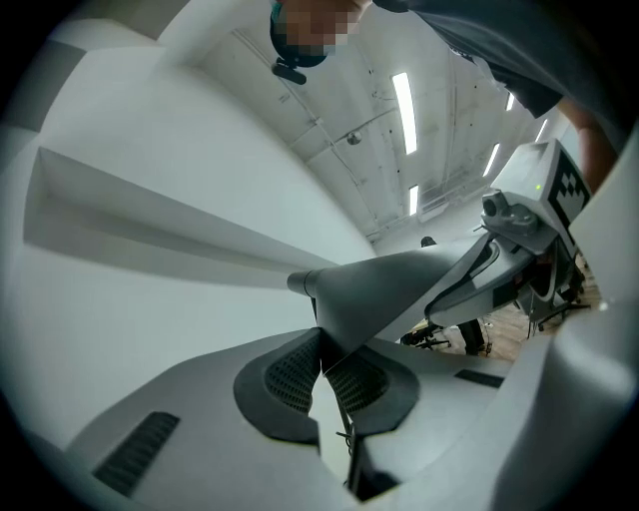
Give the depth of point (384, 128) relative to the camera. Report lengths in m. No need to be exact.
1.84m.
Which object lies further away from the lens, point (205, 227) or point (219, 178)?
Point (219, 178).
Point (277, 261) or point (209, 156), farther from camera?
Point (277, 261).
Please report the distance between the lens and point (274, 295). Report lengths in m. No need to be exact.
0.67m.
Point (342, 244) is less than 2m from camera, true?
Yes.
